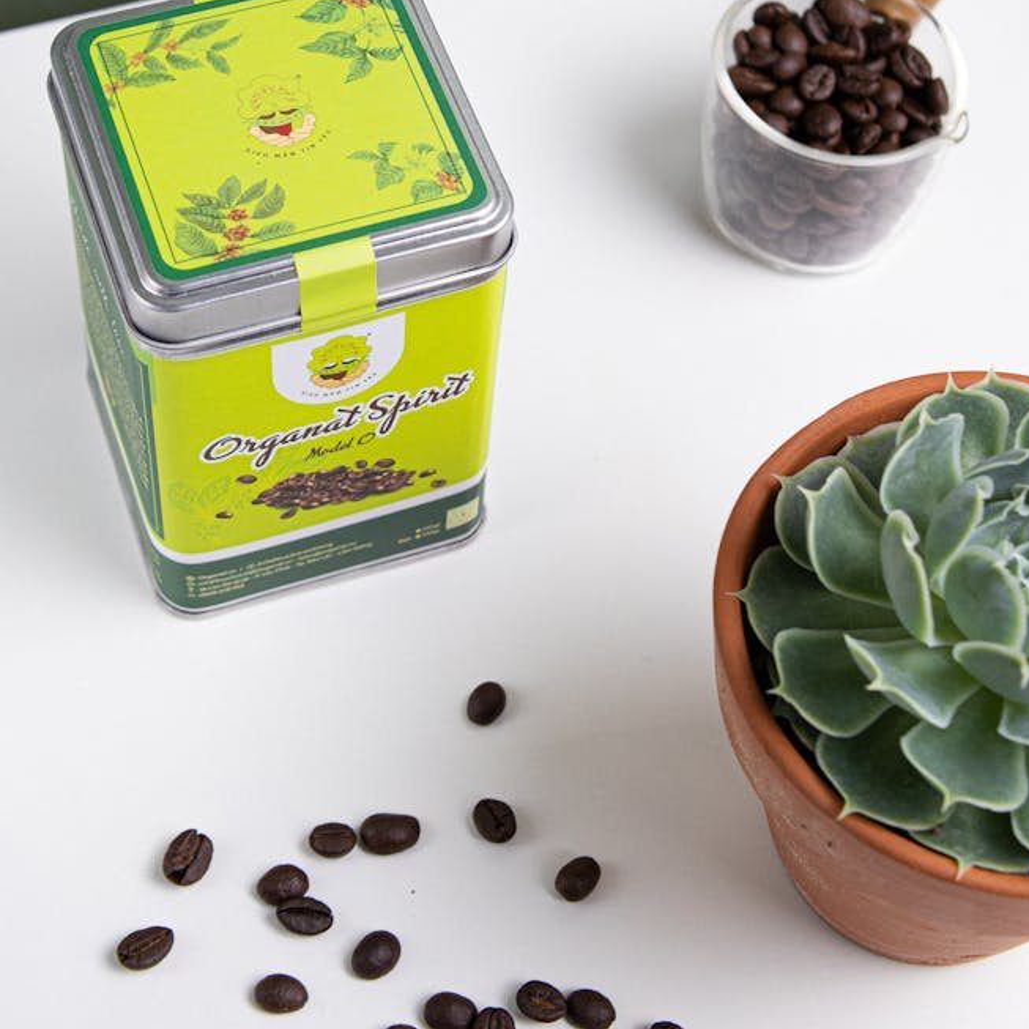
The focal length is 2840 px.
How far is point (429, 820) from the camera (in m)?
0.561
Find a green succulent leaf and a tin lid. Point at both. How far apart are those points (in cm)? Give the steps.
Green succulent leaf: pixel (799, 601), depth ≈ 51.3 cm
Tin lid: pixel (279, 153), depth ≈ 52.5 cm
Difference across the image ≈ 12.5 cm
Depth difference = 52.5 - 51.3 = 1.2 cm
Distance = √(difference across the image² + depth difference²) = √(12.5² + 1.2²) = 12.6 cm
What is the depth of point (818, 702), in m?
0.492
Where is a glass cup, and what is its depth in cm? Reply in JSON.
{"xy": [806, 178], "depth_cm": 62.7}
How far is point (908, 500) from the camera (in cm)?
50.2
